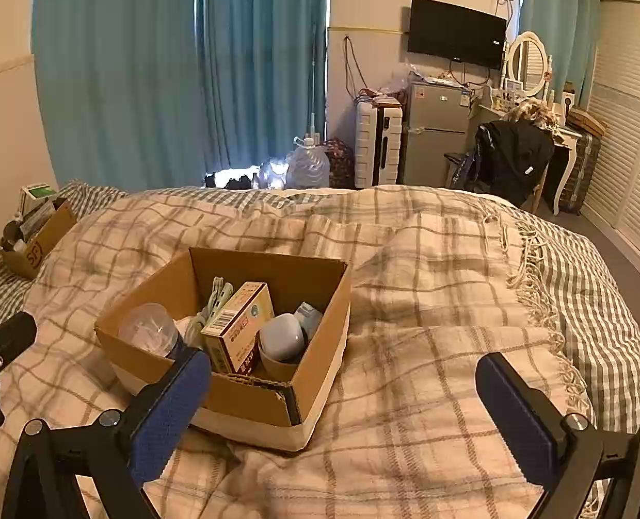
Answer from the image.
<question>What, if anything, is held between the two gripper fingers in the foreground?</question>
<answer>Nothing</answer>
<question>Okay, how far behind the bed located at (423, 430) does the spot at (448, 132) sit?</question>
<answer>around 1.633 meters</answer>
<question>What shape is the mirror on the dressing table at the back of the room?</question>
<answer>Oval</answer>
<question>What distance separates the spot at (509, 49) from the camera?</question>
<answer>around 1.639 meters</answer>
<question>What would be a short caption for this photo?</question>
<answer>Open box of items on a bed</answer>
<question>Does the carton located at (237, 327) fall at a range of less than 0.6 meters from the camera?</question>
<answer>yes</answer>
